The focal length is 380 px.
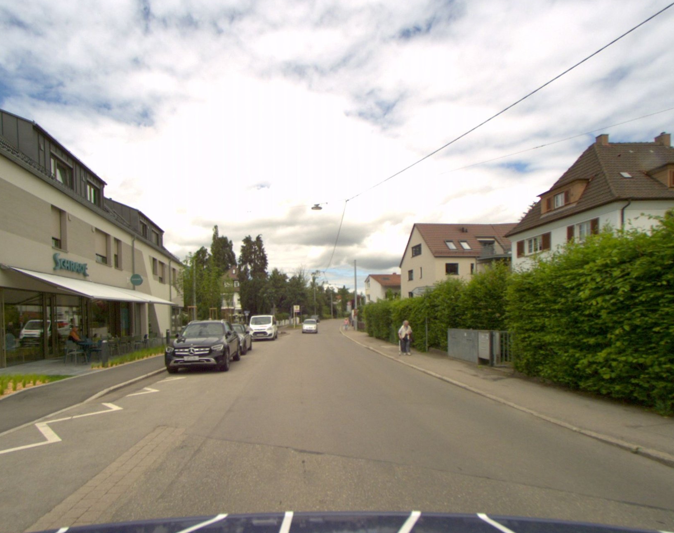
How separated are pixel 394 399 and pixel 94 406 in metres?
6.42

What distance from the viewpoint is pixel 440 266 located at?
1739 inches

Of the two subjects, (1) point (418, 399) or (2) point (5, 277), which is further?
(2) point (5, 277)

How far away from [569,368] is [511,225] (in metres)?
46.5

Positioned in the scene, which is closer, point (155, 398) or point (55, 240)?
point (155, 398)

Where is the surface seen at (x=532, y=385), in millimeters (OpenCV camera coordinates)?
(4726, 2981, 9589)

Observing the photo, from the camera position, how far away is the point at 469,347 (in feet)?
43.2

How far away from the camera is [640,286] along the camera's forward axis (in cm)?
648

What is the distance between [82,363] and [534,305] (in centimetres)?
1504

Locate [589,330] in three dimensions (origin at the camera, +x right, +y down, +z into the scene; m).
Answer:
(4.85, 1.32, 7.94)

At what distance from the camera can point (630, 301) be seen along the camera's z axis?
6724mm

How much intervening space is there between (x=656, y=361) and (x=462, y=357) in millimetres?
7215

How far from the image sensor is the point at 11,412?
620cm

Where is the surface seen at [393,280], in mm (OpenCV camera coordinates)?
(10323, 3186, 75408)

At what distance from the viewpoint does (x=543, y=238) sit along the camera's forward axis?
29.4m

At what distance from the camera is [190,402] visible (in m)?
7.23

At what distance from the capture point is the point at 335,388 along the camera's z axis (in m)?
9.23

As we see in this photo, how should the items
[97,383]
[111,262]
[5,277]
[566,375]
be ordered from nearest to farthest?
1. [566,375]
2. [97,383]
3. [5,277]
4. [111,262]

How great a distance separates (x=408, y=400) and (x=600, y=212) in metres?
22.3

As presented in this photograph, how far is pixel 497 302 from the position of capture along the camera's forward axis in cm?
1276

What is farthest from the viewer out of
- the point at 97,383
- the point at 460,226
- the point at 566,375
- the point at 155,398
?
the point at 460,226

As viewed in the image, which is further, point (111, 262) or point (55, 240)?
point (111, 262)

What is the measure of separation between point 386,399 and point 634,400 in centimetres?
415
